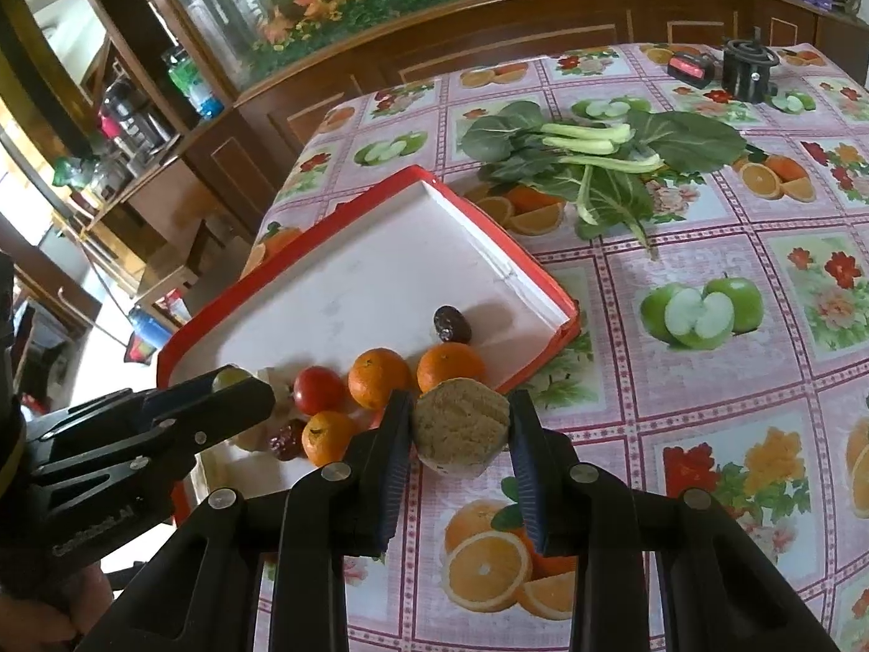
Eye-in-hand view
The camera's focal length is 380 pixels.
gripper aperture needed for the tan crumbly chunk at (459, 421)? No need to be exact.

The tan crumbly chunk at (459, 421): about 3 centimeters.

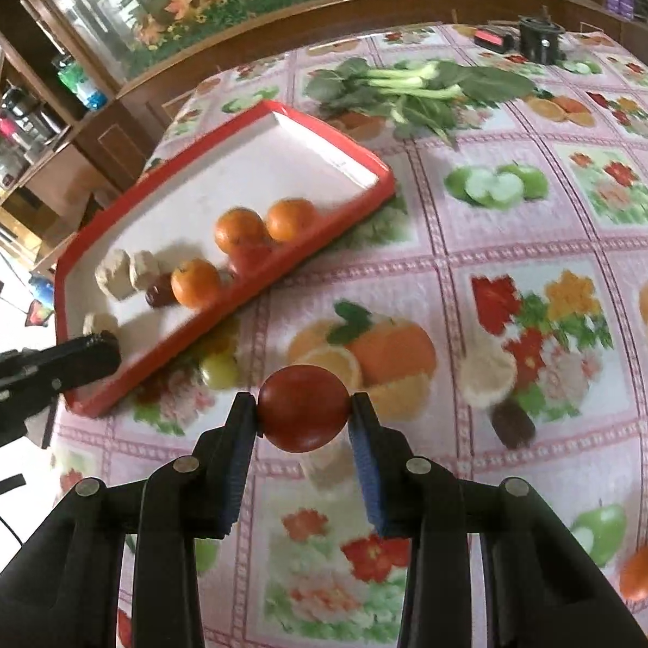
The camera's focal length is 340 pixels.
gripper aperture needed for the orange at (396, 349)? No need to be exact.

The orange at (396, 349): about 5 centimeters.

